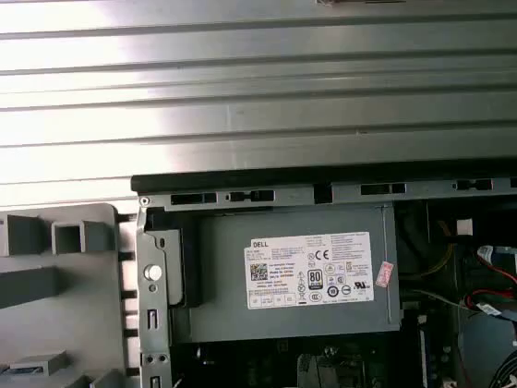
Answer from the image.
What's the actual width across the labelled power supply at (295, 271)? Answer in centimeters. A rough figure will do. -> 8 centimeters.
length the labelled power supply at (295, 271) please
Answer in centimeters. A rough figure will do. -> 12 centimeters.
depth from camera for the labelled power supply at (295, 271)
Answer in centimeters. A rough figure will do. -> 22 centimeters.
